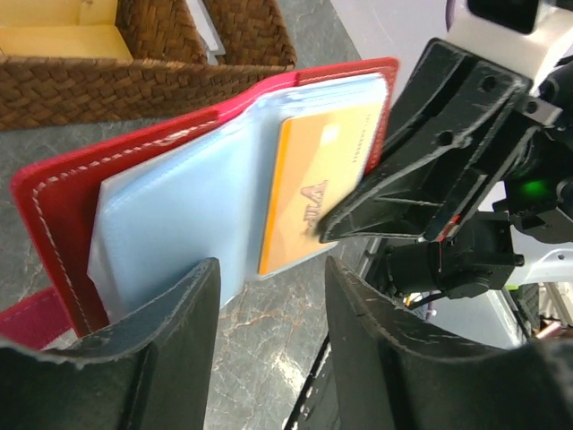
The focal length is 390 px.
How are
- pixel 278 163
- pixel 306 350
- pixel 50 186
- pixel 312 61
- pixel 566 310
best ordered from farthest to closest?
pixel 566 310
pixel 312 61
pixel 306 350
pixel 278 163
pixel 50 186

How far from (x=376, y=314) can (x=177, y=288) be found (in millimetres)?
54

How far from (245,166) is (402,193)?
111mm

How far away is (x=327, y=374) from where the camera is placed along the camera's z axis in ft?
1.244

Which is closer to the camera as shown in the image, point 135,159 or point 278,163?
point 135,159

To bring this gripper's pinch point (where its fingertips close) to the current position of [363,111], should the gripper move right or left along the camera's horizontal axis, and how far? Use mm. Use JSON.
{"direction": "right", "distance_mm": 36}

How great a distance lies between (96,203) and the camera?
0.351 ft

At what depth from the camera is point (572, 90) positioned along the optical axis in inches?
9.30

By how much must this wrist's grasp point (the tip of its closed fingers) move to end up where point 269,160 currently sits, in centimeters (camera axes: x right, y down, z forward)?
(-0.1, -3.8, -1.0)

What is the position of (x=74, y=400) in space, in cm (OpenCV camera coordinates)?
(-2.6, 2.3, 4.7)

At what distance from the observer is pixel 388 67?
0.484 feet

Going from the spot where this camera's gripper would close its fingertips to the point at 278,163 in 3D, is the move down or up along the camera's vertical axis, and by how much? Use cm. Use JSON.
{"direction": "up", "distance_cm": 3.8}

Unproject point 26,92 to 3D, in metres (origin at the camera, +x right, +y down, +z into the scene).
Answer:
(-0.133, -0.062, 0.192)

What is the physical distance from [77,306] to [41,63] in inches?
4.76

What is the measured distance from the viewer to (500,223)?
416 mm

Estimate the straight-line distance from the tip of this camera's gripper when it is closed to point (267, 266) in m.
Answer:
0.026

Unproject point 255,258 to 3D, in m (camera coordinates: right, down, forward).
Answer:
(-0.014, 0.019, 0.167)

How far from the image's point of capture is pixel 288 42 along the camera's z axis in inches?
12.95

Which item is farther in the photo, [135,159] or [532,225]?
[532,225]

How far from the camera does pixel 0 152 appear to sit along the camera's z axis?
219 mm

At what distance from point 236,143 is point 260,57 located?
25.7cm

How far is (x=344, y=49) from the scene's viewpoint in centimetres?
59.2

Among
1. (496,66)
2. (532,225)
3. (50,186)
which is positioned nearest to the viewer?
(50,186)

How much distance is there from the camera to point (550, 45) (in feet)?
0.605

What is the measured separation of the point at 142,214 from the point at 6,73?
4.78 inches

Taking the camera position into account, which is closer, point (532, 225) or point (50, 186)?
point (50, 186)

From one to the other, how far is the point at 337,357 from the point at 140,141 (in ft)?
0.278
